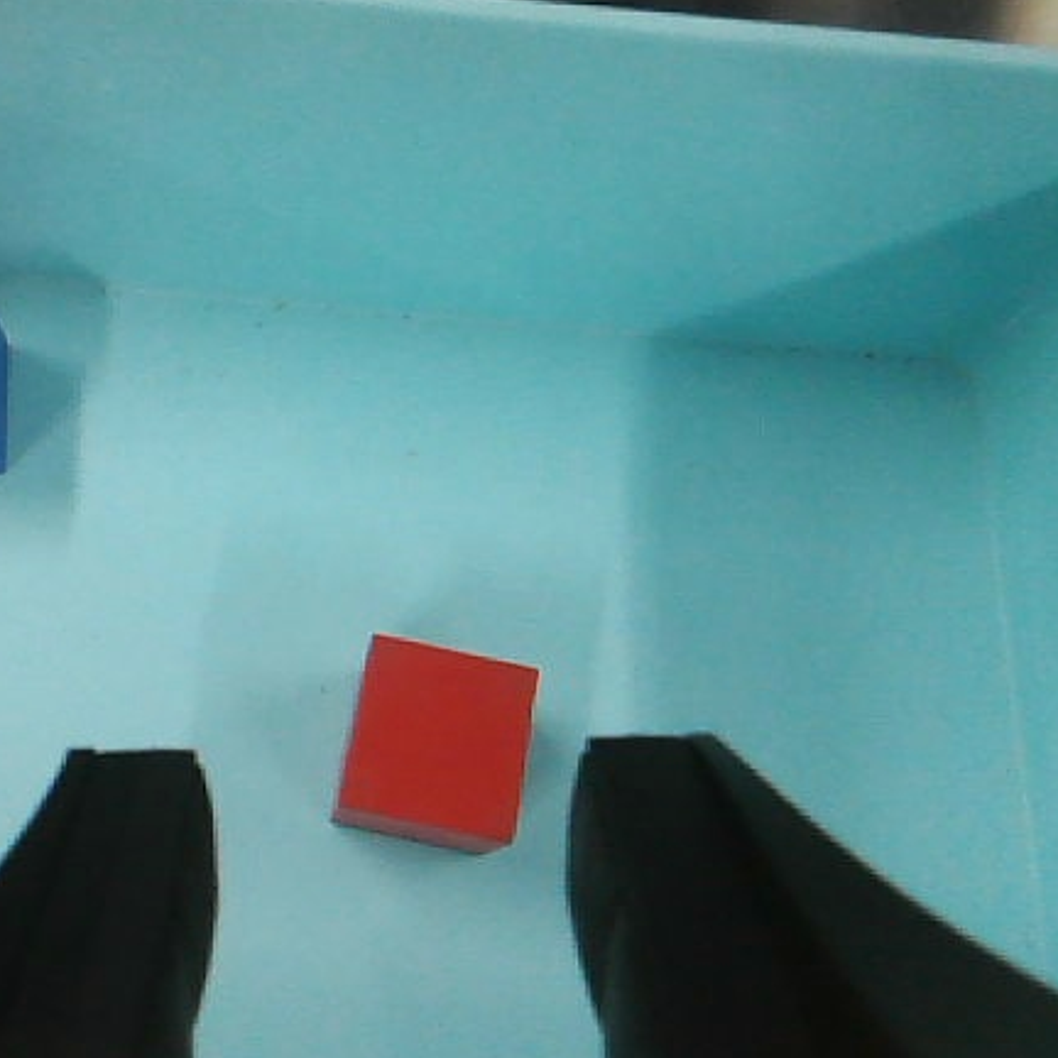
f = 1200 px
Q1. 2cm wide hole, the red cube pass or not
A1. Nope

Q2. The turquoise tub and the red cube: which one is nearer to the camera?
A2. red cube

